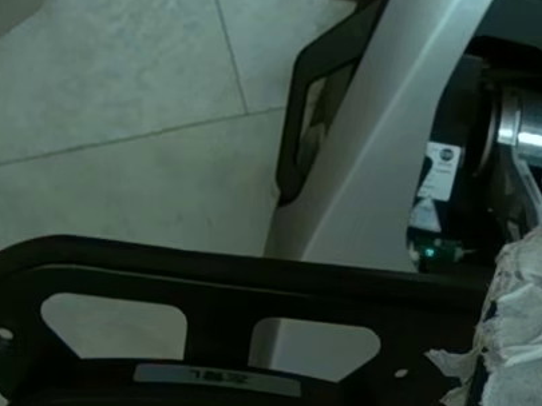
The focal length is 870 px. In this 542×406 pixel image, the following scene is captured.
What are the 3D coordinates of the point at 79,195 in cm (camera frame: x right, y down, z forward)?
(-21.8, -0.4, 114.5)

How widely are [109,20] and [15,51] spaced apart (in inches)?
4.21

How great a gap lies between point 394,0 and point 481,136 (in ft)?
0.553

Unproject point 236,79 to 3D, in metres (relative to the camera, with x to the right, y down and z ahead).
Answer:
(-0.033, -0.142, 1.086)

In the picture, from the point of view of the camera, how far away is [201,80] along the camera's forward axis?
1.088 metres

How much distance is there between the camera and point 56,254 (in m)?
0.256

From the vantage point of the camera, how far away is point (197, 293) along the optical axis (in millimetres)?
258

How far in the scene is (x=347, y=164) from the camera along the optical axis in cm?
85.3

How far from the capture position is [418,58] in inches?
32.30

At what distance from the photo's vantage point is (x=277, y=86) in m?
1.086

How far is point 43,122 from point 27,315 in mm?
877

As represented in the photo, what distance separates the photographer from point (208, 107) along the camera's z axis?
1099mm

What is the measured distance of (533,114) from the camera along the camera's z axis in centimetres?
86.9

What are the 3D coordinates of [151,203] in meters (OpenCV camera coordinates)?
(-0.137, 0.004, 1.145)

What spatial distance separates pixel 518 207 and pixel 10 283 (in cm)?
65.7

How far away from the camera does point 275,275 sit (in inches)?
10.09
